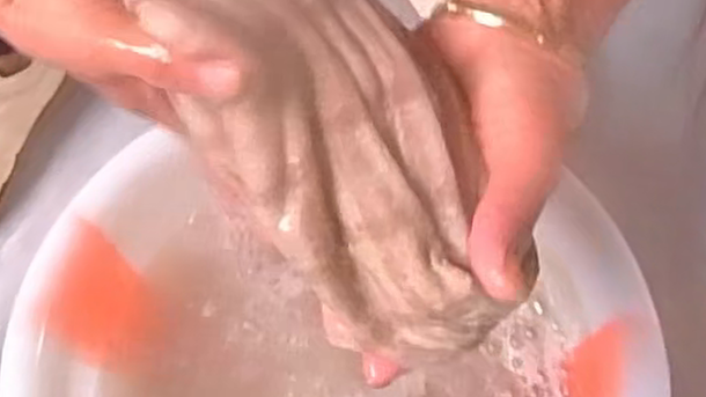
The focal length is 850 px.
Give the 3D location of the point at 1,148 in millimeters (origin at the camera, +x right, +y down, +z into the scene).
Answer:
(-247, -35, 586)

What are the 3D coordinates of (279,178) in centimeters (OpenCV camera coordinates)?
(-2.6, -0.7, 30.1)

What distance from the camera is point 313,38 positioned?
0.301 metres

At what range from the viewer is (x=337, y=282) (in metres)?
0.320

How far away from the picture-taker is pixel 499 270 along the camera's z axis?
0.292 m

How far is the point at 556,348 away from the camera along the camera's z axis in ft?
1.681

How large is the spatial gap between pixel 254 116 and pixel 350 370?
25.8 centimetres

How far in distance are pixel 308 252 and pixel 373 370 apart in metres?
0.071

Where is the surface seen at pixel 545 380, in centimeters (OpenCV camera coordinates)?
(11.0, 10.4, 50.6)

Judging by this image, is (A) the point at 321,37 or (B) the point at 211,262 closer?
(A) the point at 321,37

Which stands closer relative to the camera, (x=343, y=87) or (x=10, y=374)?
(x=343, y=87)

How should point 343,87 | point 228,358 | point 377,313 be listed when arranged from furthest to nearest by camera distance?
point 228,358, point 377,313, point 343,87

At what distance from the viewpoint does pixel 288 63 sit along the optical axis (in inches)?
11.59

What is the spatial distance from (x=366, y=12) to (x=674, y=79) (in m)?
0.395

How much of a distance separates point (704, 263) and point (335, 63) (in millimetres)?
388

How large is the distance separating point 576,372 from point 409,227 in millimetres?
240

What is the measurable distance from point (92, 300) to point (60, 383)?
0.069 meters

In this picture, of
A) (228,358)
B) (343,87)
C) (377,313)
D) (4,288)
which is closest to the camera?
(343,87)

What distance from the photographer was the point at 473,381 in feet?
1.665

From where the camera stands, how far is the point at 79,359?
496 millimetres

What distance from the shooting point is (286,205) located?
30.4 centimetres

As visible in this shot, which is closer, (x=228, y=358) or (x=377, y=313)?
(x=377, y=313)

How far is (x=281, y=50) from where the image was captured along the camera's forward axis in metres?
0.294
